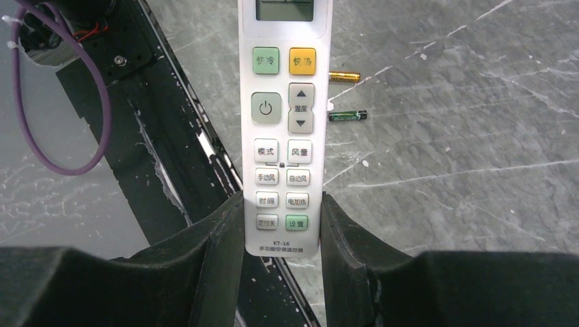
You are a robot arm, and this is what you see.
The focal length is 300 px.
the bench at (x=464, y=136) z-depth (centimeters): 33.5
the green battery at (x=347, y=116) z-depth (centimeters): 33.5
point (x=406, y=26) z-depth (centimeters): 34.4
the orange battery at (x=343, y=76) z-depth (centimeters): 33.7
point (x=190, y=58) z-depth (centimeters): 35.3
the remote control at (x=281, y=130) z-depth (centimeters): 12.1
